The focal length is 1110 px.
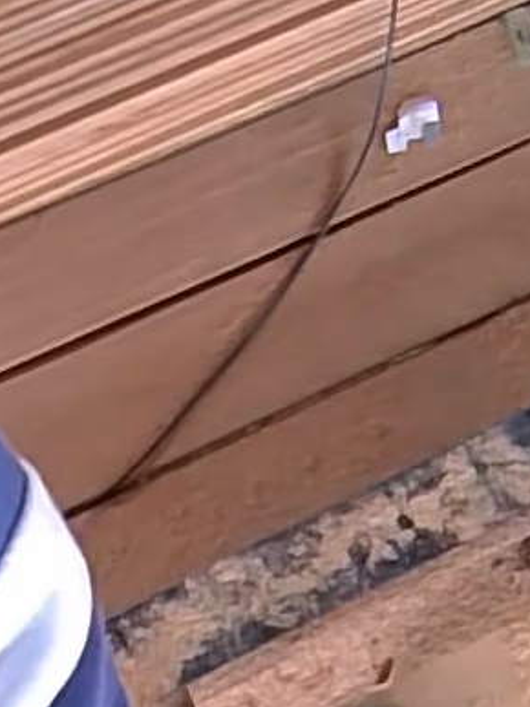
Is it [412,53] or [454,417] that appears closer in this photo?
[454,417]

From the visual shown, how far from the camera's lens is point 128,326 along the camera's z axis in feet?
4.791

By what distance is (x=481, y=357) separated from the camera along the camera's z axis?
1379mm

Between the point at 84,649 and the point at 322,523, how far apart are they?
0.955m

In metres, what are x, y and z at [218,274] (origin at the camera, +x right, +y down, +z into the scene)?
(-0.060, -0.104, 1.461)

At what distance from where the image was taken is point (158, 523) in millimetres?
1390

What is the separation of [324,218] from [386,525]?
439 millimetres

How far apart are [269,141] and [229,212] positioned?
117 millimetres

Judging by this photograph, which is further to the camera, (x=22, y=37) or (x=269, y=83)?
(x=269, y=83)

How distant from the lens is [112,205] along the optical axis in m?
1.511

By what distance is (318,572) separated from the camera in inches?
48.33

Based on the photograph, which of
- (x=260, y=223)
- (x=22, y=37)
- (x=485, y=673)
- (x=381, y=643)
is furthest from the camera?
(x=381, y=643)

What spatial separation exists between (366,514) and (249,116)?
0.590 metres

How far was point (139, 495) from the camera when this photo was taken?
1402 millimetres

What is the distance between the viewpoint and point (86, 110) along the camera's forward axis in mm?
1428

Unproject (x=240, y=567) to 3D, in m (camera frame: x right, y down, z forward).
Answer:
(-0.024, 0.231, 1.252)

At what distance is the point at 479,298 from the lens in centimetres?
138.4

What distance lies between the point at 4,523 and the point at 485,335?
3.785ft

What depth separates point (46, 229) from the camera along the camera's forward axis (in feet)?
4.978

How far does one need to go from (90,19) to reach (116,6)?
34 mm

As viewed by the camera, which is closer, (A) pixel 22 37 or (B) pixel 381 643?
(A) pixel 22 37

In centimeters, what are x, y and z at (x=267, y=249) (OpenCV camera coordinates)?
(0.4, -13.7, 145.9)

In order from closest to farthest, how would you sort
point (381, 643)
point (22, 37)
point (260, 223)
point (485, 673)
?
point (485, 673) < point (22, 37) < point (260, 223) < point (381, 643)
